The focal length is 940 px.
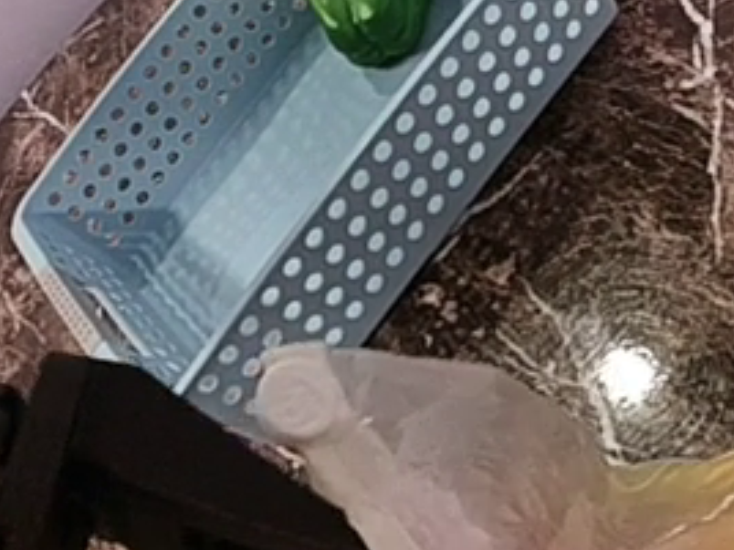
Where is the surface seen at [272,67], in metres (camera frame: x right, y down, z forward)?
(-0.058, -0.124, 0.554)

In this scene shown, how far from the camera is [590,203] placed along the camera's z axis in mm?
399

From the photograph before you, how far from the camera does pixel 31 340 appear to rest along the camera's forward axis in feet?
1.954

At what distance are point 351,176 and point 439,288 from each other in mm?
79

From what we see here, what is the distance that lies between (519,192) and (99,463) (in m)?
0.310

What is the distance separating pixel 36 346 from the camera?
0.589m

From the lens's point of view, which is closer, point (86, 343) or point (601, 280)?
point (601, 280)

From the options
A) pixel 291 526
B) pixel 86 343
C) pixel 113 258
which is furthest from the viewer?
pixel 113 258

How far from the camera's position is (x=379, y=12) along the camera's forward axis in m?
0.476

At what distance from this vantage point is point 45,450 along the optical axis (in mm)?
139

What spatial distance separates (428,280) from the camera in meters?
0.430

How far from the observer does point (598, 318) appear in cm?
37.2

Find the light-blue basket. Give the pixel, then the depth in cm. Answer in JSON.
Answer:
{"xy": [264, 195], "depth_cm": 51.9}

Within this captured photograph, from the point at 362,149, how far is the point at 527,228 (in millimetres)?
89

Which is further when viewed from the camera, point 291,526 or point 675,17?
point 675,17

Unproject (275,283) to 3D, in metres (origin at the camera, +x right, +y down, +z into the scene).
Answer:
(-0.037, 0.003, 0.375)

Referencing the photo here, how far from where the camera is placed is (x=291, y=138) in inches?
20.76

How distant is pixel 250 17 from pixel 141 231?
140 mm
